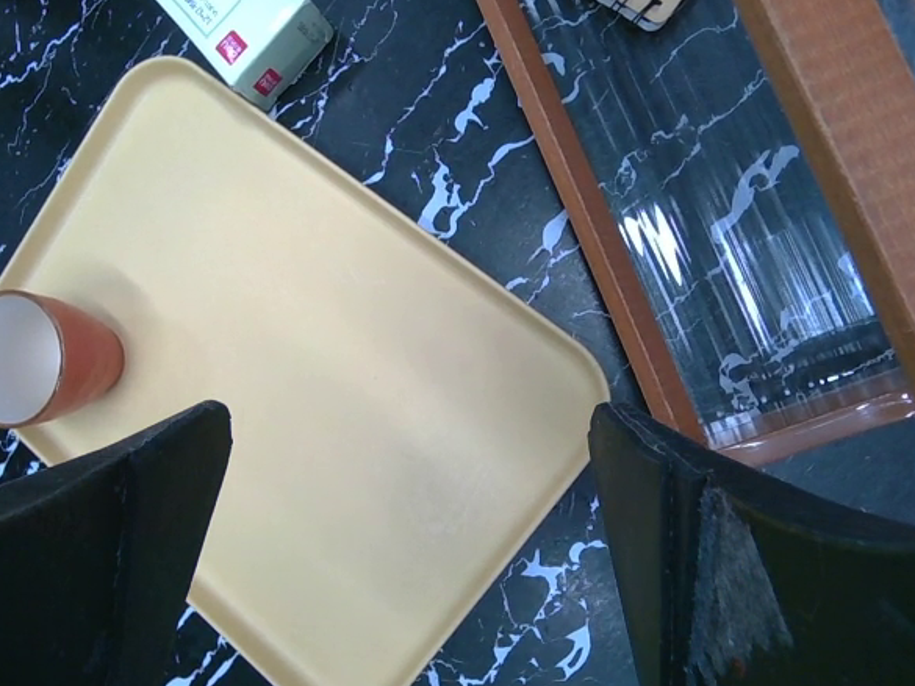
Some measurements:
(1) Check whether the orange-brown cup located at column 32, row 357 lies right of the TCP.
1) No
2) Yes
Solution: 1
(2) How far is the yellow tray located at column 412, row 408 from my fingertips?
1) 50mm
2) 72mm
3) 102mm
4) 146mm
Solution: 4
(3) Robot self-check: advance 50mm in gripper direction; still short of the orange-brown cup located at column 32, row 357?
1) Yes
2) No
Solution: 1
